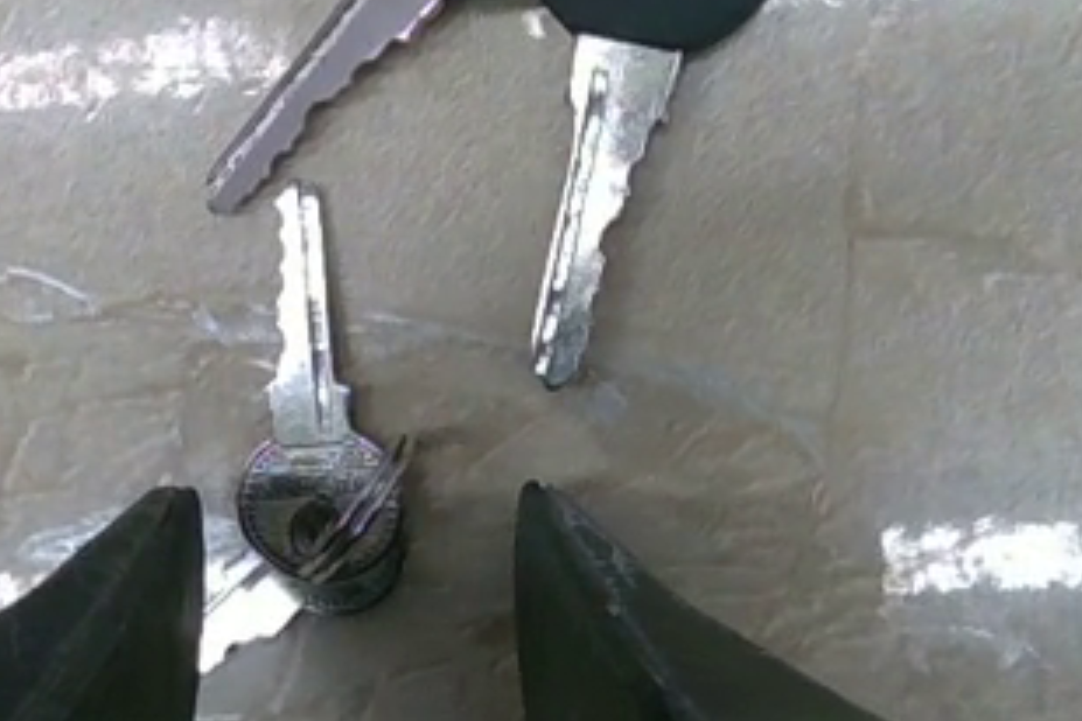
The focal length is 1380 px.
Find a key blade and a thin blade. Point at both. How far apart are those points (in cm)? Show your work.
Key blade: pixel (625, 82), depth ≈ 14.1 cm
Thin blade: pixel (306, 390), depth ≈ 15.7 cm
Difference in the image plane ≈ 4.6 cm
Depth difference = 15.7 − 14.1 = 1.6 cm
Total distance = √(difference in the image plane² + depth difference²) = √(4.6² + 1.6²) = 4.9 cm
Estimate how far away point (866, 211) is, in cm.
14.0
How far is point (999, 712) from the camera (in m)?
0.143
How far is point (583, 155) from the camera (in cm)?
14.4
